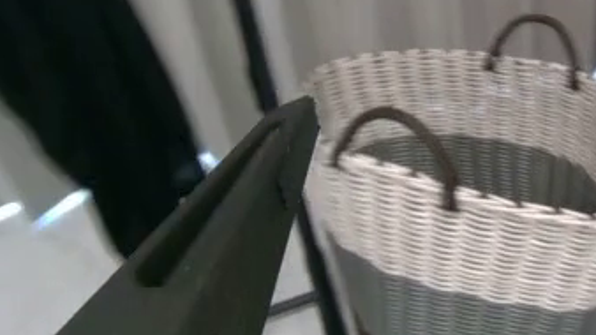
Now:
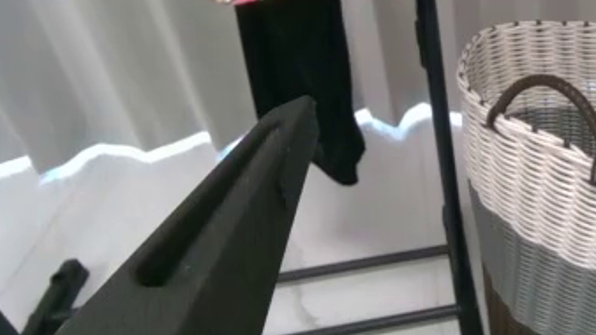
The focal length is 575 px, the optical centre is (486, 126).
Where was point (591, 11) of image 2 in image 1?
[427, 35]
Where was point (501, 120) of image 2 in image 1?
[345, 158]
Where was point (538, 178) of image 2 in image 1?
[391, 211]
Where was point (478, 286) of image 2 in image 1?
[350, 329]
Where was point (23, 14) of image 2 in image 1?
out of view
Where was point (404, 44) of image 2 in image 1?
[239, 88]
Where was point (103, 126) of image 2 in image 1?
out of view
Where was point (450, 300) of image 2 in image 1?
out of view
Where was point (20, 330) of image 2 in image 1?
out of view
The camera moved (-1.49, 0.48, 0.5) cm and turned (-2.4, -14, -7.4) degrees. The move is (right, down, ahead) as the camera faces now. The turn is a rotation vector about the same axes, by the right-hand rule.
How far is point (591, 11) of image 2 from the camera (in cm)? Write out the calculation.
Match in image 1: (427, 35)
Lens distortion: small
With the camera's turn undone = (427, 35) rotated by (2.4, 14, 7.4) degrees = (582, 12)
Shift in x = 582 - 591 = -9 px, too small to triangulate
Depth ≈ 145.5 cm
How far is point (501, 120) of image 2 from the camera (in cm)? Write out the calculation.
Match in image 1: (345, 158)
Lens distortion: small
With the camera's turn undone = (345, 158) rotated by (2.4, 14, 7.4) degrees = (487, 124)
Shift in x = 487 - 501 = -14 px
Pixels from centre = 487 - 486 = 1 px
Depth = (focal length · move right - pixels from centre · move ahead) / shift = (575 · (-1.49) - 1 · 0.5) / (-14) = (-856.75 - 0.5) / (-14) = -857.25 / (-14) = 61.2 cm
